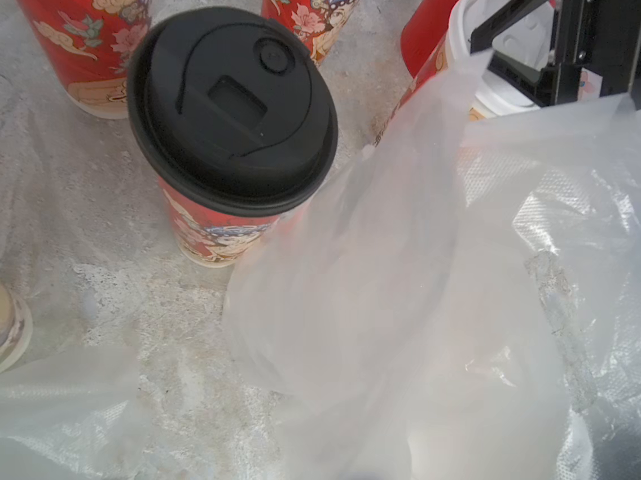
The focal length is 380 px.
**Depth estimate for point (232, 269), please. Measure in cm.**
About 32.2 cm from the camera.

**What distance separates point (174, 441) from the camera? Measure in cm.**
Point (174, 441) sits about 27.9 cm away.

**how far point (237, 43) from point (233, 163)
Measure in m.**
Somewhere around 0.051 m.

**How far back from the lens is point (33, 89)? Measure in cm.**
Somewhere near 31.4 cm.

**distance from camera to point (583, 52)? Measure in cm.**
That's 17.5 cm.

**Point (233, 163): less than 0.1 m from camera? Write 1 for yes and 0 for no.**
0

